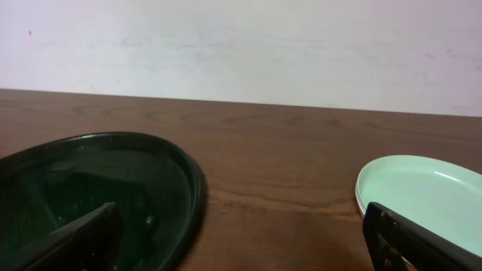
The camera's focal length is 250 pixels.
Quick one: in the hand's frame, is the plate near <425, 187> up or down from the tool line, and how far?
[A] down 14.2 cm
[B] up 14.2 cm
[A] down 14.2 cm

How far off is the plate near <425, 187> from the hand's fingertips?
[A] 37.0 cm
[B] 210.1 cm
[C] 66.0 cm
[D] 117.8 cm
[A] 37.0 cm

